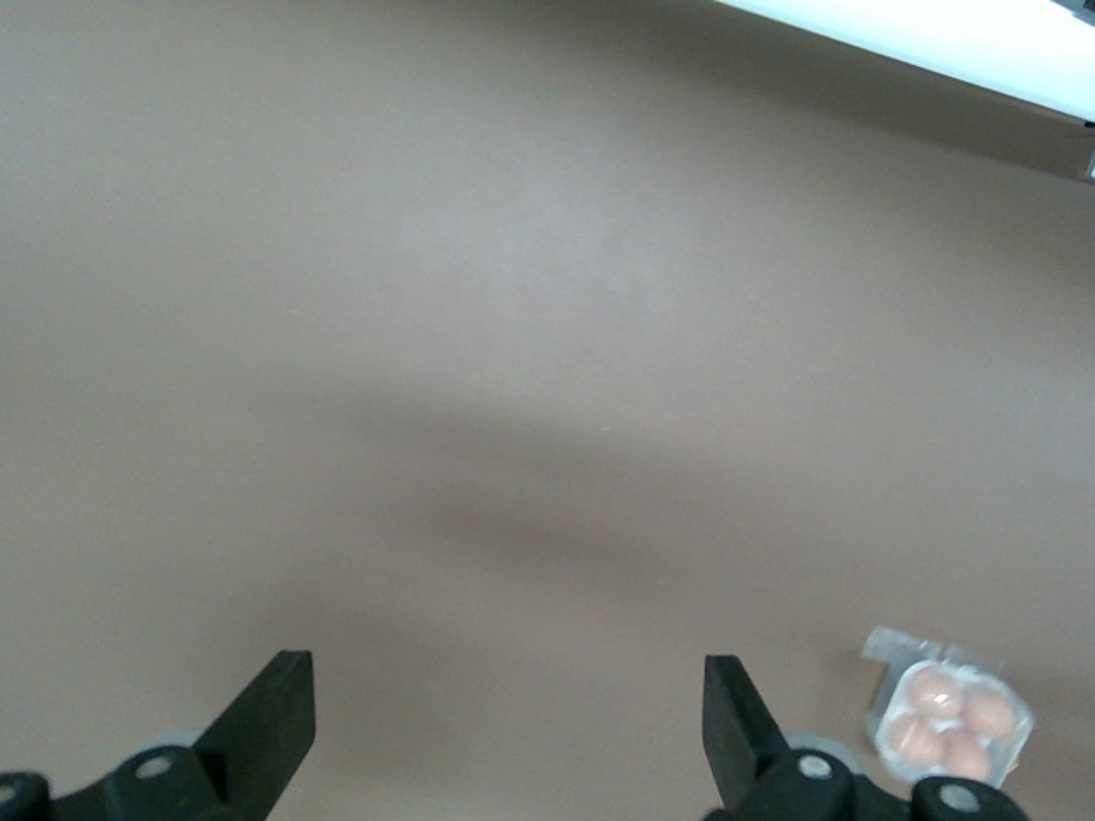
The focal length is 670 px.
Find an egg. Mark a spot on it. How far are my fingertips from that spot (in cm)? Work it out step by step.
Where the fingertips would meet: at (511, 668), depth: about 16.4 cm
Egg: at (933, 691), depth: about 56.0 cm
Forward = object depth - fingertip depth = 56.0 - 16.4 = 39.6 cm
Right of the fingertips: about 33.4 cm
Down from the fingertips: about 17.1 cm
Straight-line distance = sqrt(forward^2 + right^2 + down^2) = sqrt(39.6^2 + 33.4^2 + 17.1^2) = 54.6 cm
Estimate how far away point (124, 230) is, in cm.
53.5
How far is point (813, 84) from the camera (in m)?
0.53
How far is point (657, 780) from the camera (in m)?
0.61
